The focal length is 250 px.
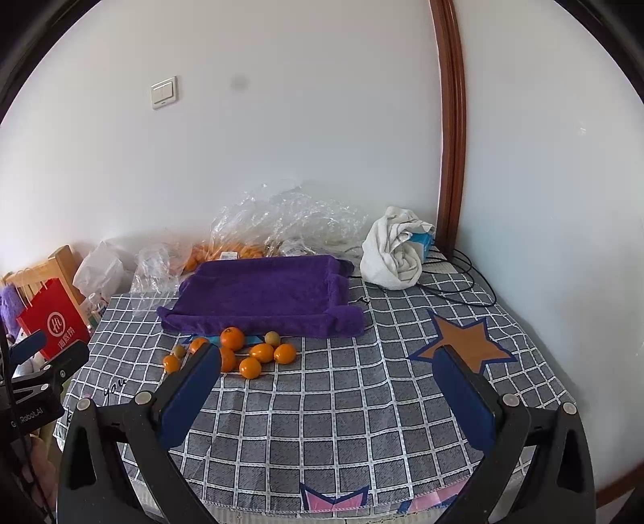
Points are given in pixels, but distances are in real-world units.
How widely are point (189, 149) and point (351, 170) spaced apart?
1.523 feet

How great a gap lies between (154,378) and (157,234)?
52.8cm

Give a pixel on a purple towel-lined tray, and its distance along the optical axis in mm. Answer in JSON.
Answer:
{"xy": [266, 296], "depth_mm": 512}

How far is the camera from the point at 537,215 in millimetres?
353

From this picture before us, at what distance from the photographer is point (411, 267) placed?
0.516 m

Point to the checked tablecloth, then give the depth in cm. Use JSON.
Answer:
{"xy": [346, 407], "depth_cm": 30.0}

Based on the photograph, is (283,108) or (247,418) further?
(283,108)

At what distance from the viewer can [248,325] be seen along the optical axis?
41.5 centimetres

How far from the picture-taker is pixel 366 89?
51.5cm

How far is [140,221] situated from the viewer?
0.636 meters

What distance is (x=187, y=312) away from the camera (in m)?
0.447

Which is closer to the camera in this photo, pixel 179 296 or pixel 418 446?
pixel 418 446

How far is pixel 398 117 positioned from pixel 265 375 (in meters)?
0.686

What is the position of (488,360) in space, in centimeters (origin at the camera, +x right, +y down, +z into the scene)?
(26.5, 14.2, 32.8)

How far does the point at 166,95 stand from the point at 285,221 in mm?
533

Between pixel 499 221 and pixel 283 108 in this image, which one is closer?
pixel 499 221

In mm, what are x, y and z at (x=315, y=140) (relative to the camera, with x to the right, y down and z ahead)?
(-31, -351, 585)

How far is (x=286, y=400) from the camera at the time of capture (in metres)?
0.314

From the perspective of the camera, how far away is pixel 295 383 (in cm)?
34.1
